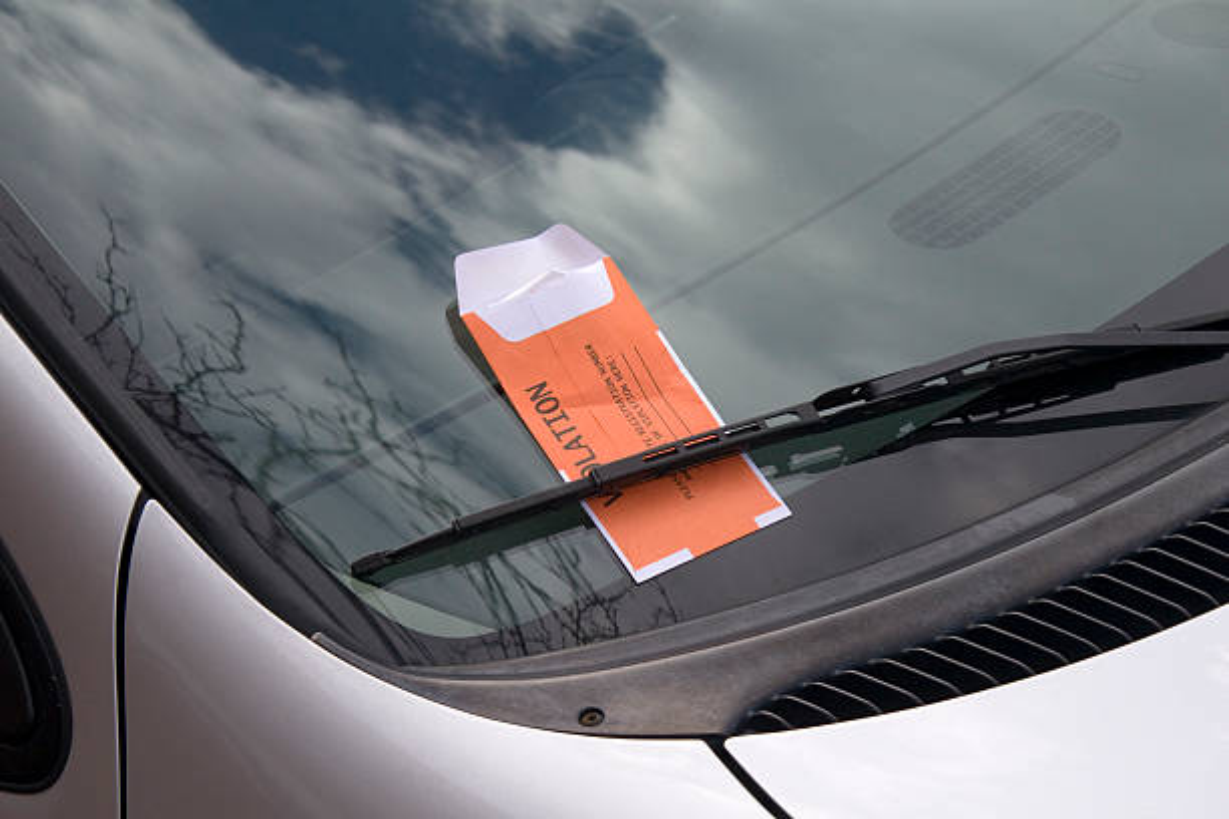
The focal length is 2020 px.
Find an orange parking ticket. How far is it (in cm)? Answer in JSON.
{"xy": [605, 394], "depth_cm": 97.6}
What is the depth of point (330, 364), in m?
0.960
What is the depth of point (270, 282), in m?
0.980
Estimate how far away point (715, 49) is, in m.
1.155
